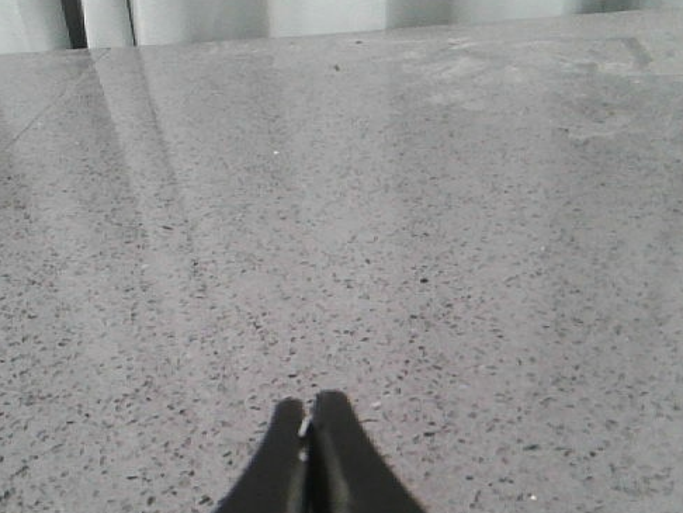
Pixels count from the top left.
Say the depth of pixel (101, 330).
roughly 0.258 m
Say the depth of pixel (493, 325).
roughly 0.251 m
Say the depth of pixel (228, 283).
roughly 0.283 m
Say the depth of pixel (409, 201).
roughly 0.339 m
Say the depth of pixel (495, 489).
roughly 0.190 m
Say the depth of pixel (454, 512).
roughly 0.184 m
